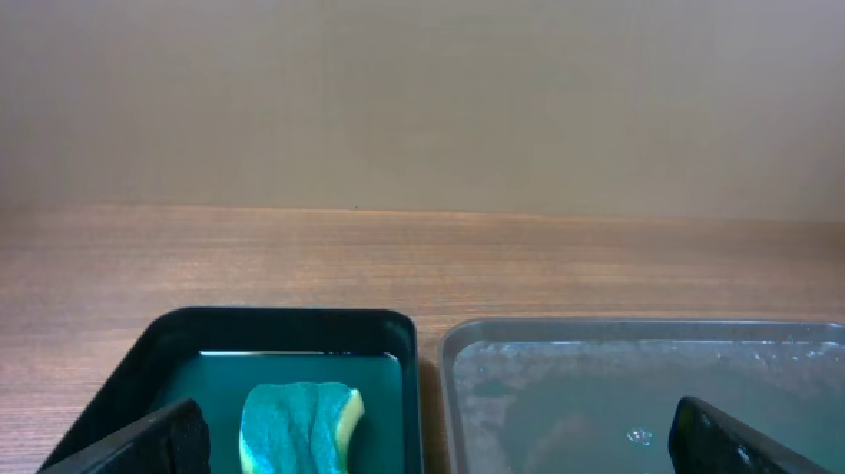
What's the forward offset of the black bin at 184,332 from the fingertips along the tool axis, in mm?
209 millimetres ahead.
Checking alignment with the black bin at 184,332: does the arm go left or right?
Left!
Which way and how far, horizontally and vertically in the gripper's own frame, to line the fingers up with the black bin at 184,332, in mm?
Go 188 millimetres left and 125 millimetres down.
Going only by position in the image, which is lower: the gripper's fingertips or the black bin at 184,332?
In the image, the gripper's fingertips appear lower than the black bin at 184,332.
